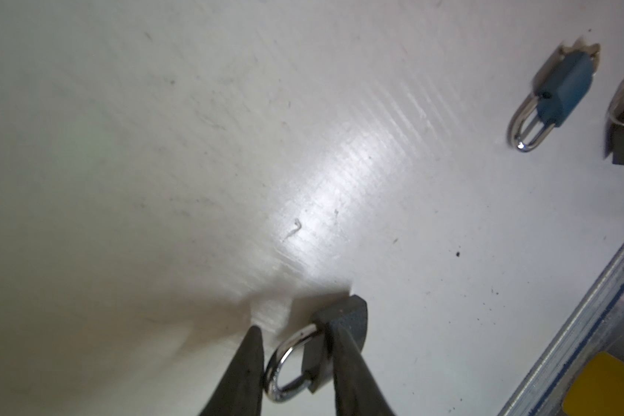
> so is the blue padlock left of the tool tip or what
no
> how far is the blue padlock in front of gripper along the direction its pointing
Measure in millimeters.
~69 mm
